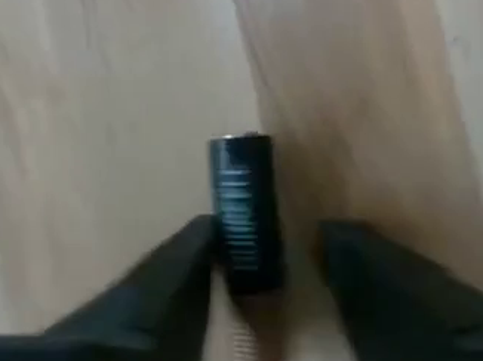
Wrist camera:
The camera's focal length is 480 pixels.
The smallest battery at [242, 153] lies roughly 1.3 inches from the fingertips.
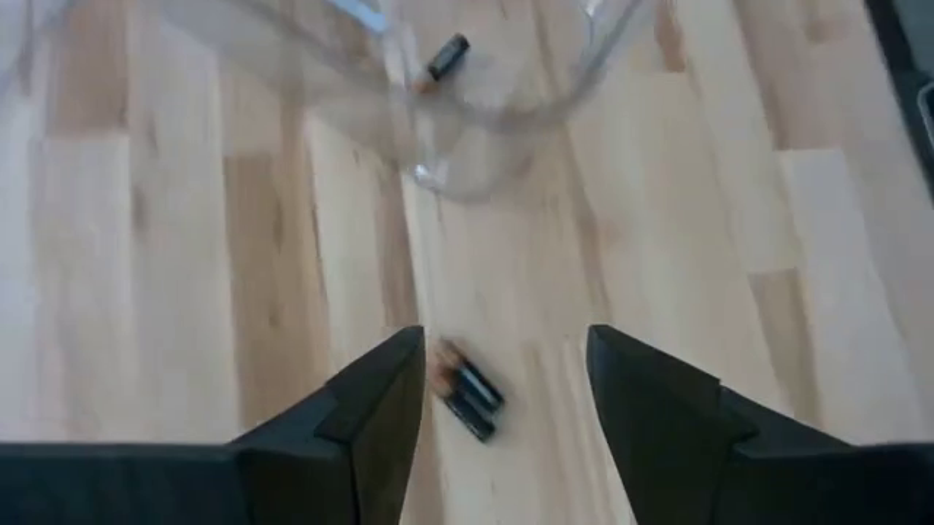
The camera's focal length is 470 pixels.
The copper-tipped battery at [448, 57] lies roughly 8.1 inches from the fingertips.
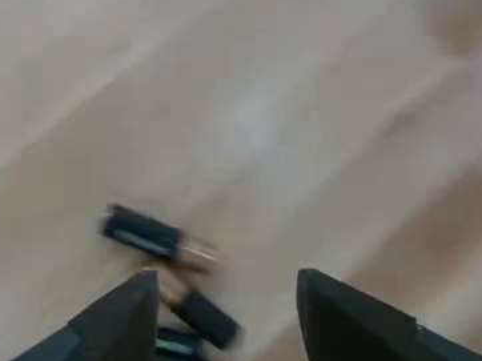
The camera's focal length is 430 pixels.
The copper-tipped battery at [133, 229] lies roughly 3.0 inches from the fingertips.
